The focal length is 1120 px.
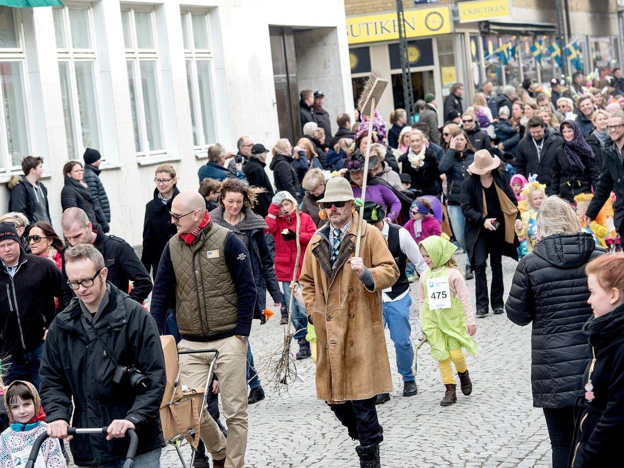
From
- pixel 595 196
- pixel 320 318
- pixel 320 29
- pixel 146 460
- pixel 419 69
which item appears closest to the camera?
pixel 146 460

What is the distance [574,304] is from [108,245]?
12.8ft

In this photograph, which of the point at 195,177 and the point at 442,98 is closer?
the point at 195,177

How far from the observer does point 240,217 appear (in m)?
10.3

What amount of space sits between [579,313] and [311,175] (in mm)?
5635

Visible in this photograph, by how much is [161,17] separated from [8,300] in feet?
42.9

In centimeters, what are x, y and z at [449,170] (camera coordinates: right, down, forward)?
(194, -89, 1582)

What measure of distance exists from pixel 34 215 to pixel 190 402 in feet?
31.4

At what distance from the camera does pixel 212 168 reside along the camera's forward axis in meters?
16.3

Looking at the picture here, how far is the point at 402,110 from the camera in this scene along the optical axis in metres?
21.5

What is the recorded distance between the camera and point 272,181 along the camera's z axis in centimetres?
2368

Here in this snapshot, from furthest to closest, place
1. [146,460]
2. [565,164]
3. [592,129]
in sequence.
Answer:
[592,129] → [565,164] → [146,460]

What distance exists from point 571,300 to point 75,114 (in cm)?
1354

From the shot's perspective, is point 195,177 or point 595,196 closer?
point 595,196

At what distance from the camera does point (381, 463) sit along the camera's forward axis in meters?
7.88

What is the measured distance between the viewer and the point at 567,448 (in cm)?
623

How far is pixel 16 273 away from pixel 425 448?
3.32 m

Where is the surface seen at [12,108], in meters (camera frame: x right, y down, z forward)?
(-4.57, -1.92, 17.16)

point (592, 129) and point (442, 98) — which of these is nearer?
point (592, 129)

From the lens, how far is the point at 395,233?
379 inches

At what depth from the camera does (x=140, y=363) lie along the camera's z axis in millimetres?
5620

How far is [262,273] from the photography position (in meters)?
10.5

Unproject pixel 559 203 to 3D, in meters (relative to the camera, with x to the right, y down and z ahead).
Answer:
(1.46, -0.18, 6.62)
